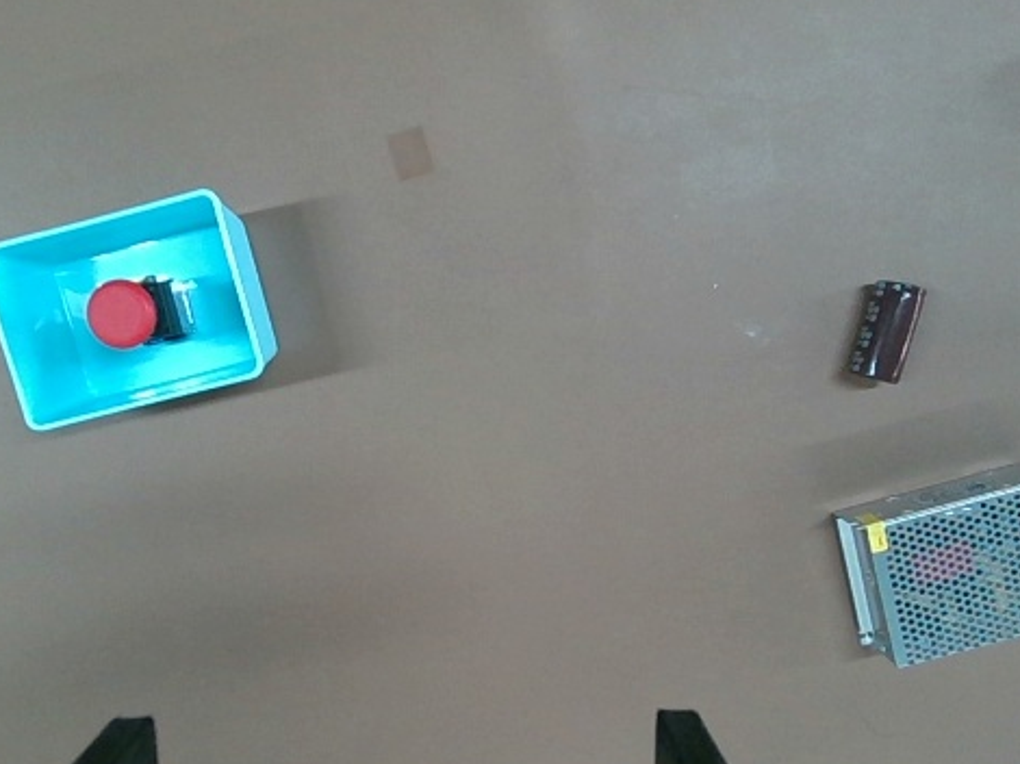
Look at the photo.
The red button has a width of 4 cm.
